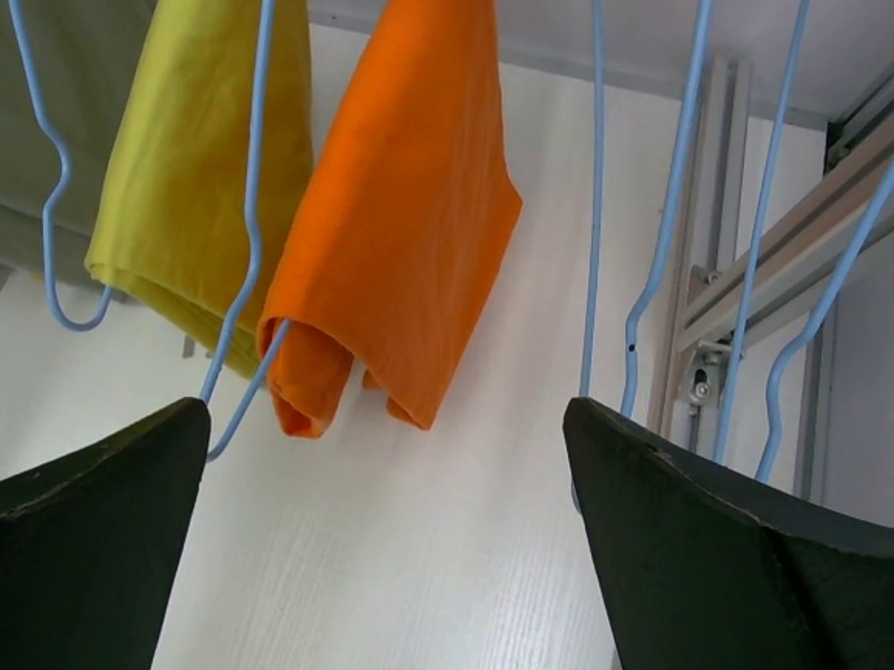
[request] Sideways adjustment for the cloth at [172, 241]?
[A] 11.0 cm left
[B] 11.0 cm right
[reply] A
[request] Would the gripper still be short of the cloth at [172, 241] after advancing 40 cm in the direction it points?
[A] No
[B] Yes
[reply] A
